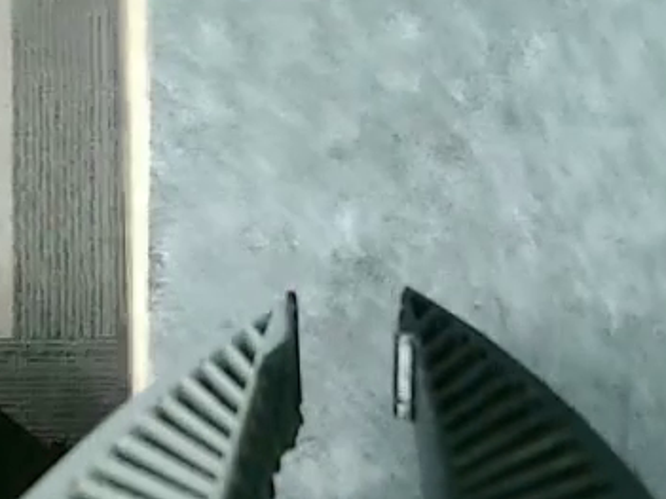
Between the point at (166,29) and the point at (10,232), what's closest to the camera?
The point at (166,29).
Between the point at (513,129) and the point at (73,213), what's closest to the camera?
The point at (513,129).
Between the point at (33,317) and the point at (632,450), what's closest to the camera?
The point at (632,450).
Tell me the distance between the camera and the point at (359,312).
0.19 meters.
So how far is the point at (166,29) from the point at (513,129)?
0.08 meters.
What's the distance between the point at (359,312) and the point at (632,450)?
0.07 meters.
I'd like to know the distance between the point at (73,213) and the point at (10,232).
0.08 meters.
